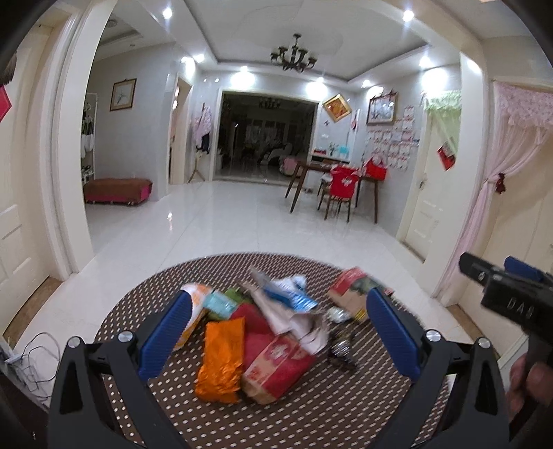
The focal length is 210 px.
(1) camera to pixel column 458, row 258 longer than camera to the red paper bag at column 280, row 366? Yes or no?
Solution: Yes
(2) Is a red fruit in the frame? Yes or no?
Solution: No
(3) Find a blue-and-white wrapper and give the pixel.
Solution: column 290, row 297
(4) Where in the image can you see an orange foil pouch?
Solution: column 221, row 359
